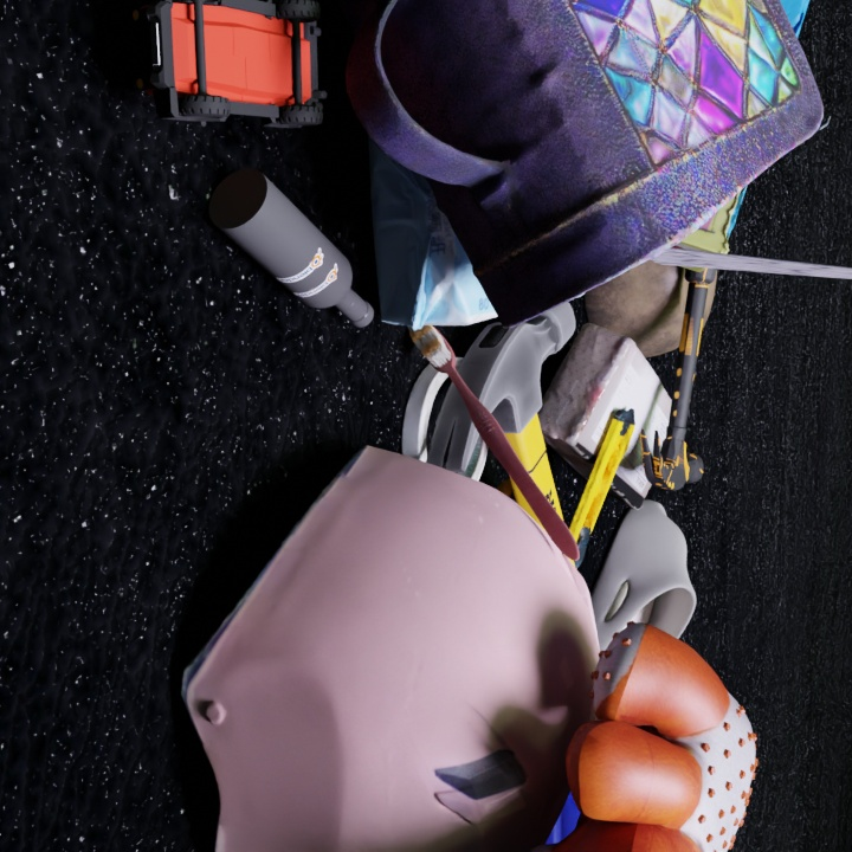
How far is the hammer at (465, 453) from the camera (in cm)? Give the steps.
Edges: (536, 316), (573, 726)
Physical size parallel to the image plane ~ 27.5 cm
Size in the image = sqrt((573 - 536)**2 + (726 - 316)**2) = 412 px
Focal length ~ 1090 px
Depth = focal length * physical size / size in the image = 1090 * 27.5 / 412 = 72.8 cm
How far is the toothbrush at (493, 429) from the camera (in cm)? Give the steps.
Edges: (420, 328), (579, 554)
Physical size parallel to the image plane ~ 14.6 cm
Size in the image = sqrt((579 - 420)**2 + (554 - 328)**2) = 276 px
Depth = focal length * physical size / size in the image = 1090 * 14.6 / 276 = 57.7 cm
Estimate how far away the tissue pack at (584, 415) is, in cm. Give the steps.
Edges: (641, 351), (579, 473)
Physical size parallel to the image plane ~ 10.8 cm
Size in the image = sqrt((641 - 579)**2 + (473 - 351)**2) = 137 px
Depth = focal length * physical size / size in the image = 1090 * 10.8 / 137 = 85.9 cm
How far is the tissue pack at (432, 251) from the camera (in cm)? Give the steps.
Edges: (370, 146), (465, 327)
Physical size parallel to the image plane ~ 11.6 cm
Size in the image = sqrt((465 - 370)**2 + (327 - 146)**2) = 204 px
Depth = focal length * physical size / size in the image = 1090 * 11.6 / 204 = 62.0 cm
